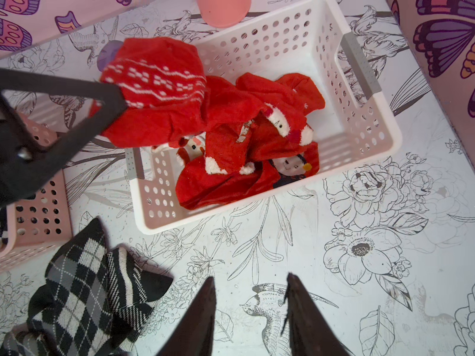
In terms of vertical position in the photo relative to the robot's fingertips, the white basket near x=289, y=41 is further up.
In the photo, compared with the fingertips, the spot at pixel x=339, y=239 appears higher.
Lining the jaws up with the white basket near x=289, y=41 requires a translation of 54 mm right and 121 mm up.
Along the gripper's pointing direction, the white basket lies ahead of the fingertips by 289 mm.
